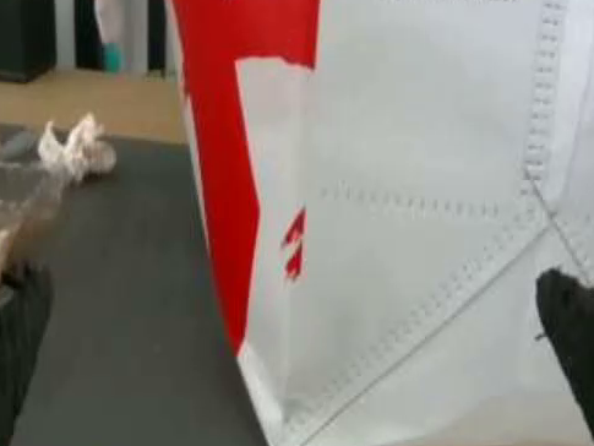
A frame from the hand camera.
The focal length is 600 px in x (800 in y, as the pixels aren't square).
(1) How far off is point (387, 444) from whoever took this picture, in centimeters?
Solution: 26.7 cm
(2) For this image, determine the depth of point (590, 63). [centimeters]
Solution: 24.2 cm
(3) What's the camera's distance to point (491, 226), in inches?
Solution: 9.8 in
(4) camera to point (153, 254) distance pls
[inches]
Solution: 16.7 in
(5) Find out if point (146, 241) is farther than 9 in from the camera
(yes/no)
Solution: Yes
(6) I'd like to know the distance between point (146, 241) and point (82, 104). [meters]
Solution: 0.327 m
